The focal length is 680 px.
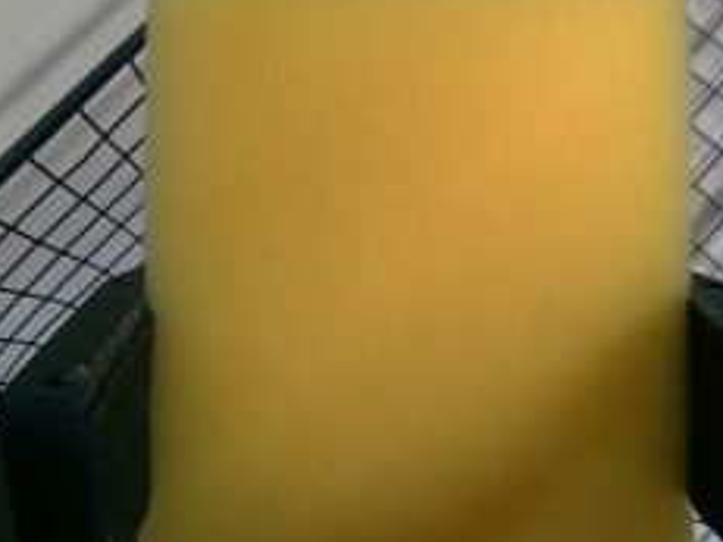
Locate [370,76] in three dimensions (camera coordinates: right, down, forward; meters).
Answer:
(0.001, -0.022, 0.076)

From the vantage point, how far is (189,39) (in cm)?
7.5

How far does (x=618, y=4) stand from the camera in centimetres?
7.6

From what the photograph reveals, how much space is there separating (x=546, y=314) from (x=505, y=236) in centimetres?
1.0

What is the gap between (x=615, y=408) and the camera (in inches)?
3.11

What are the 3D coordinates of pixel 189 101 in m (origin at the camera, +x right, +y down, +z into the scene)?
(-0.019, -0.019, 0.076)

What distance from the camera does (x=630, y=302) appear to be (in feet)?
0.258

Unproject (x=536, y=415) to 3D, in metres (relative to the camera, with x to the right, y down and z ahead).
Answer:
(0.020, 0.016, 0.078)

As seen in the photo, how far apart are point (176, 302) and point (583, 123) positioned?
51mm

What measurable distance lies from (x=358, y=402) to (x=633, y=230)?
37 mm

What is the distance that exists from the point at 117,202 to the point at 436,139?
138 millimetres

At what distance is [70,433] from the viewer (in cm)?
6.4

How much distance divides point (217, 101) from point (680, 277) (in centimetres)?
5.7

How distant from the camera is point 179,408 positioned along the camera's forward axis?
79 millimetres

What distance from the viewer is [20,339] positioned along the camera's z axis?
181 millimetres

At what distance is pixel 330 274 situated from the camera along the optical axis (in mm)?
77

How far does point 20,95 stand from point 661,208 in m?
0.184

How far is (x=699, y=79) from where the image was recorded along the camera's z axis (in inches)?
7.86
